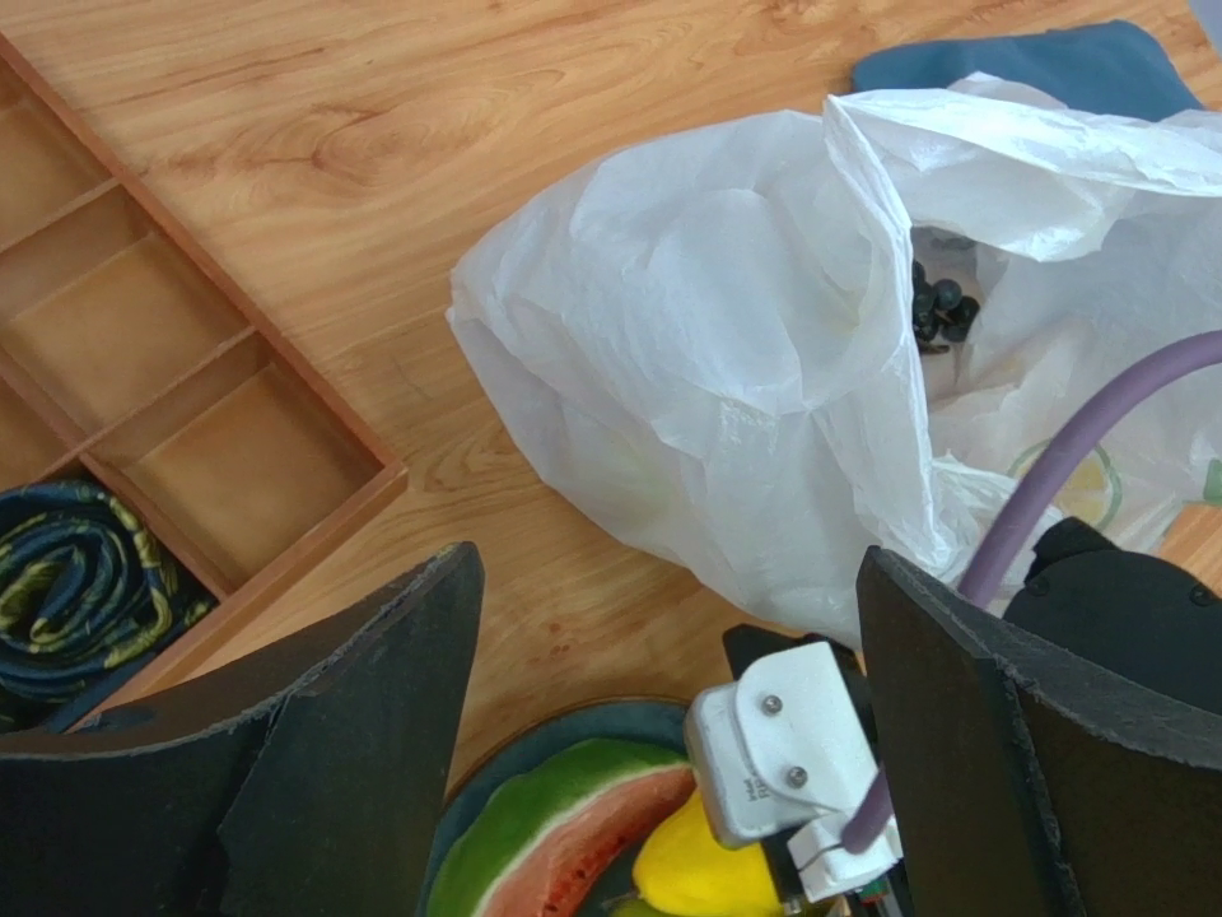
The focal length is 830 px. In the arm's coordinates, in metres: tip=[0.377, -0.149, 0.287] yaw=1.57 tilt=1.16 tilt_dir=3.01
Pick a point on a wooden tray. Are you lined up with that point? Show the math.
Wooden tray: at (77, 326)
Spot straight below the gripper: (515, 644)
Offset right in the image ~ -0.207 m
Offset up in the image ~ 0.136 m
Image right, in the arm's axes = (cos(yaw), sin(yaw)) = (cos(1.57), sin(1.57)) = (0.001, 1.000)
Image up, in the arm's axes = (-sin(yaw), cos(yaw)) = (-1.000, 0.001)
Move = offset right * image right + offset up * image up = -0.207 * (0.001, 1.000) + 0.136 * (-1.000, 0.001) = (-0.136, -0.207) m
Target = tip + move = (0.377, -0.149) + (-0.136, -0.207) = (0.241, -0.356) m
Length of the move = sqrt((-0.136)**2 + (-0.207)**2) = 0.248 m
Lined up (within 0.02 m)? 0.248 >= 0.02, so no
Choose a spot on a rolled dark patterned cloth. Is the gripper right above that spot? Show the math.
Rolled dark patterned cloth: at (31, 592)
Spot straight below the gripper: (515, 644)
Offset right in the image ~ -0.189 m
Offset up in the image ~ 0.013 m
Image right, in the arm's axes = (cos(yaw), sin(yaw)) = (cos(1.57), sin(1.57)) = (0.001, 1.000)
Image up, in the arm's axes = (-sin(yaw), cos(yaw)) = (-1.000, 0.001)
Move = offset right * image right + offset up * image up = -0.189 * (0.001, 1.000) + 0.013 * (-1.000, 0.001) = (-0.013, -0.189) m
Target = tip + move = (0.377, -0.149) + (-0.013, -0.189) = (0.364, -0.338) m
Length of the move = sqrt((-0.013)**2 + (-0.189)**2) = 0.189 m
Lined up (within 0.02 m)? 0.189 >= 0.02, so no
